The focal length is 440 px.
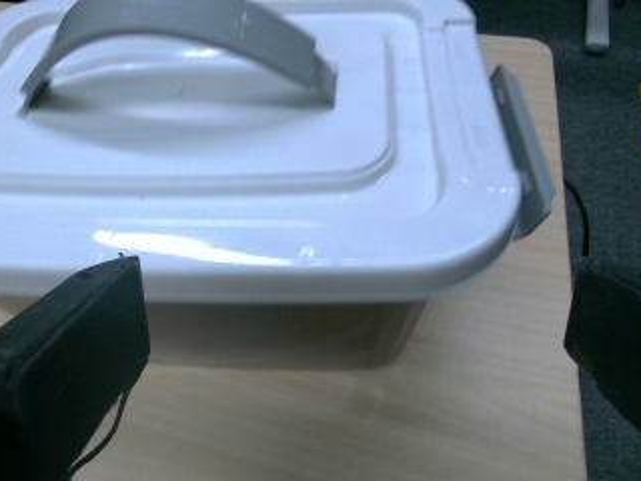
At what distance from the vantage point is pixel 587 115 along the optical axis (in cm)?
126.7

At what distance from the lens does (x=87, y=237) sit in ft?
0.493

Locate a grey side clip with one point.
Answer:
(523,151)

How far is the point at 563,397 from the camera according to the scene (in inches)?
8.62

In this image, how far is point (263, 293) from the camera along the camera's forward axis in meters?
0.144

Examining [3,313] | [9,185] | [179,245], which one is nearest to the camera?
[179,245]

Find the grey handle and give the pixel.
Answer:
(189, 17)

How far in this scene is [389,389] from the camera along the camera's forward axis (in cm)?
22.8

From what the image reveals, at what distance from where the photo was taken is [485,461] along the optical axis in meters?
0.205

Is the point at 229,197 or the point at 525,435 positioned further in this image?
the point at 525,435

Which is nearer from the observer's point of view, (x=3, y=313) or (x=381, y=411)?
(x=381, y=411)

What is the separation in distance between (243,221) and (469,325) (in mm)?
155

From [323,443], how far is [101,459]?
4.42 inches

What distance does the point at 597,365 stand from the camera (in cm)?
7.9

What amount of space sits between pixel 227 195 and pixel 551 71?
355 mm

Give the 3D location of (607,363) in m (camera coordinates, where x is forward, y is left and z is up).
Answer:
(0.077, -0.051, -0.022)

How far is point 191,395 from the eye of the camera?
0.765 ft

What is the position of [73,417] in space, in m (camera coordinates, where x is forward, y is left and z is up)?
(0.065, 0.037, -0.027)

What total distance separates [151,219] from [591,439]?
925 millimetres
